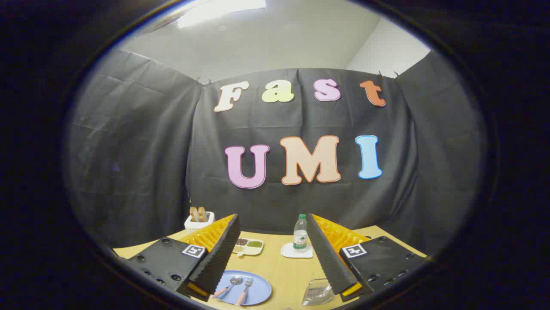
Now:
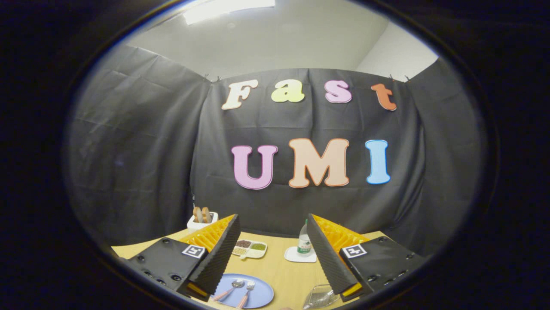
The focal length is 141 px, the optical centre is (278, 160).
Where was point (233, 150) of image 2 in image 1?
[227, 150]
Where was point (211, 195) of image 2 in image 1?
[206, 195]
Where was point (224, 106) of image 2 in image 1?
[216, 109]
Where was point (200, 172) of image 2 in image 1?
[195, 174]
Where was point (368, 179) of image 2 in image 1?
[360, 174]
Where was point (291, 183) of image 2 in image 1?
[284, 181]
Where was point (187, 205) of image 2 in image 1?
[184, 205]
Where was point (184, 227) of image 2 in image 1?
[183, 227]
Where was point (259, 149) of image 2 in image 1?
[252, 148]
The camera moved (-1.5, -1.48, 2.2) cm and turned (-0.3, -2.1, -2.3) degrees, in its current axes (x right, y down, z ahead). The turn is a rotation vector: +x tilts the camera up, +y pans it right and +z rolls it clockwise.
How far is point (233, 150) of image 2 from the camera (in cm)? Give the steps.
Match in image 1: (227, 150)
Lens distortion: small
Without the rotation = (227, 150) rotated by (0.3, 2.1, 2.3) degrees = (233, 147)
Parallax in y = 147 − 150 = -3 px, too small to triangulate
Estimated depth ≈ 90.2 cm
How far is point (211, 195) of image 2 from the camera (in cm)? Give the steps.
Match in image 1: (206, 195)
Lens distortion: too large to triangulate
Estimated depth ≈ 88.7 cm
